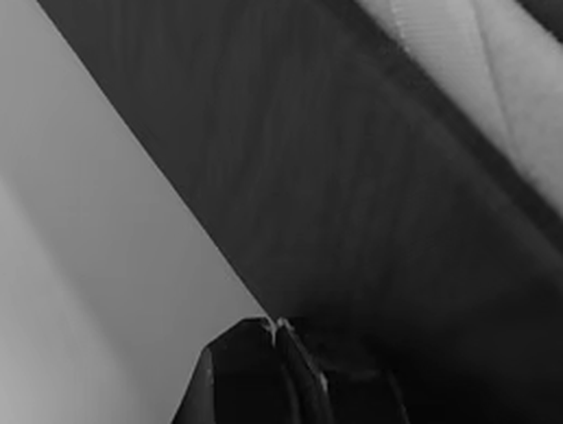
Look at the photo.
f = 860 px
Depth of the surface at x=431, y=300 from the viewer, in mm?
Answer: 73
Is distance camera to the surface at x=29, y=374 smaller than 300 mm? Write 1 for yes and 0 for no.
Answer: 1
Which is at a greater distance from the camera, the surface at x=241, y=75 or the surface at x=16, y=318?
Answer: surface at x=16, y=318
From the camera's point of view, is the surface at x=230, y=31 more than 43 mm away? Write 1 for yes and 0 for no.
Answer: 1
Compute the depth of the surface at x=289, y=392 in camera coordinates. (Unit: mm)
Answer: 72
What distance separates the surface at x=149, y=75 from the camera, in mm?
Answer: 100
